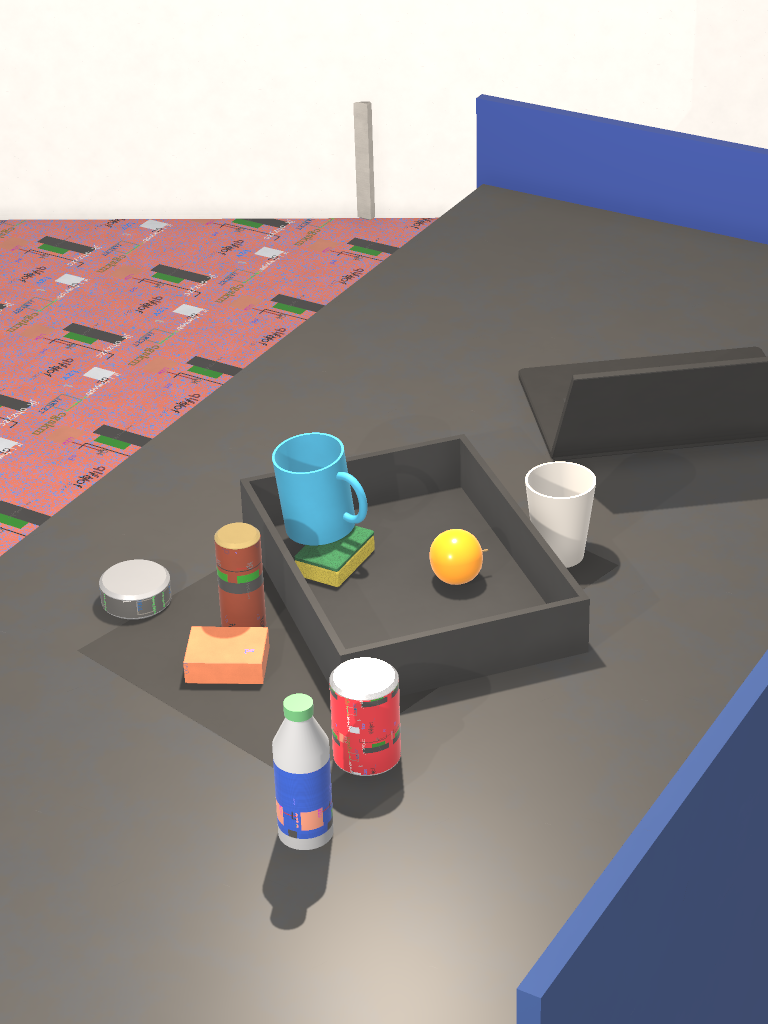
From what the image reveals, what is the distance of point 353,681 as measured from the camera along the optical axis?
7.712ft

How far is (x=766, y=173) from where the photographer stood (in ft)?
11.17

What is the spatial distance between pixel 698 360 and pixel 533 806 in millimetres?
989

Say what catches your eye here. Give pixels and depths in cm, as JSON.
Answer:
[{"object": "can", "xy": [365, 716], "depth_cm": 234.1}, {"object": "bottle", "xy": [302, 777], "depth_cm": 224.0}]

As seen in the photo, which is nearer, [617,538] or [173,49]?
[617,538]

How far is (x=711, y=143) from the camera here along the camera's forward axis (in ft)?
11.26

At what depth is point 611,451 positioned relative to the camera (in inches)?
115.48

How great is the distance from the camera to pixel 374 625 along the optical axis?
8.598 feet

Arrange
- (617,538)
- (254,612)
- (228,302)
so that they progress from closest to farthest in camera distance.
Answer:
(254,612) → (617,538) → (228,302)

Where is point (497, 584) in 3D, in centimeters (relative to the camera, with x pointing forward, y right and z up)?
(268.6, 13.7, -8.8)

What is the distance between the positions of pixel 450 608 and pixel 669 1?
3.12 m

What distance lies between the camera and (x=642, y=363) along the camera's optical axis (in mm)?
3126

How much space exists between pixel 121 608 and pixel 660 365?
35.78 inches

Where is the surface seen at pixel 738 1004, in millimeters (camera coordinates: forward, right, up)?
(2119, 339, -471)

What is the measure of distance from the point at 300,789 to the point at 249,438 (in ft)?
2.79

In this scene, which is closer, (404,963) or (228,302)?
(404,963)

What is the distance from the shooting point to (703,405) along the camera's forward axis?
9.329 feet

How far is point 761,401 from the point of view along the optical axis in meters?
2.86
